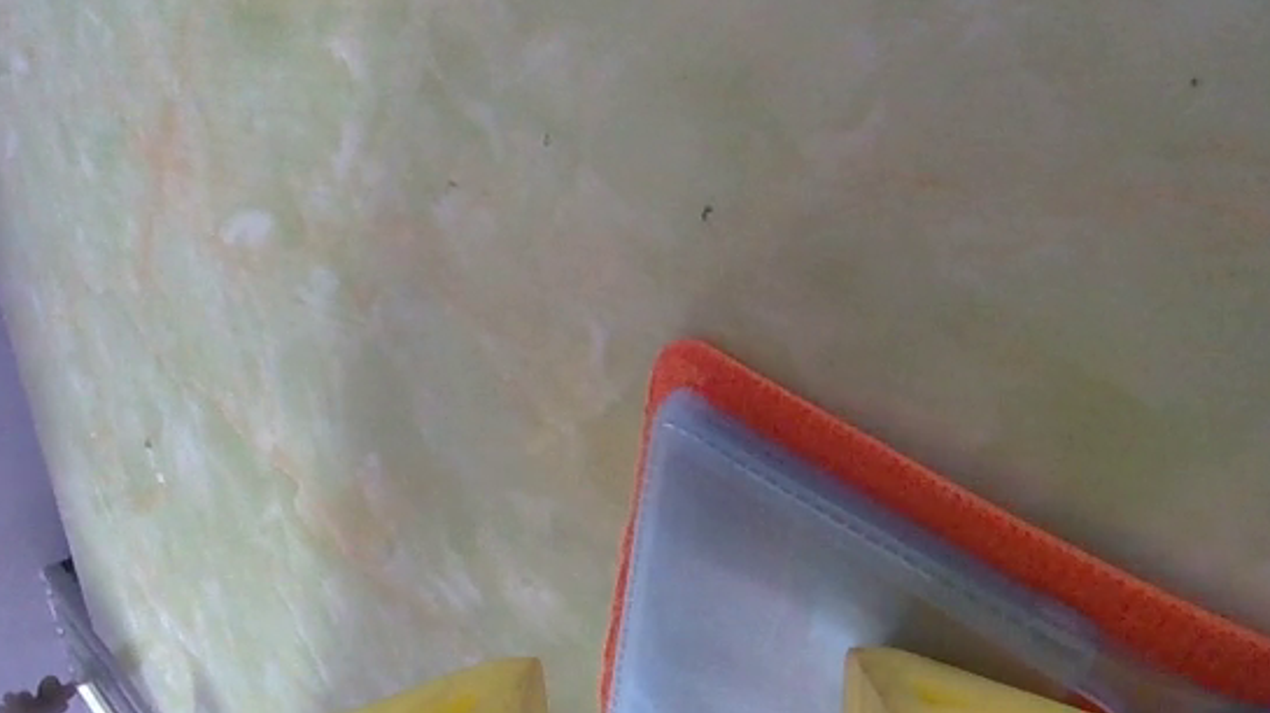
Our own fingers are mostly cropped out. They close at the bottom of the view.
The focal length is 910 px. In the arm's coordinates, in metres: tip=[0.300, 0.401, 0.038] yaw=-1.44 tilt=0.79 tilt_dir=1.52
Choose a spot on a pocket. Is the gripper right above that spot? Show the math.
Pocket: at (742, 620)
Where the gripper would land: (786, 631)
Gap right in the picture ≈ -0.006 m
Gap up in the picture ≈ -0.001 m
Picture right, in the arm's axes = (cos(yaw), sin(yaw)) = (cos(-1.44), sin(-1.44)) = (0.130, -0.991)
Picture up, in the arm's axes = (-sin(yaw), cos(yaw)) = (0.991, 0.130)
Move = gap right × picture right + gap up × picture up = -0.006 × (0.130, -0.991) + (-0.001) × (0.991, 0.130) = (-0.002, 0.006) m
Target = tip + move = (0.300, 0.401) + (-0.002, 0.006) = (0.298, 0.407) m
Length of the move = √((-0.002)² + 0.006²) = 0.006 m
Lined up (within 0.02 m)? 0.006 < 0.02, so yes
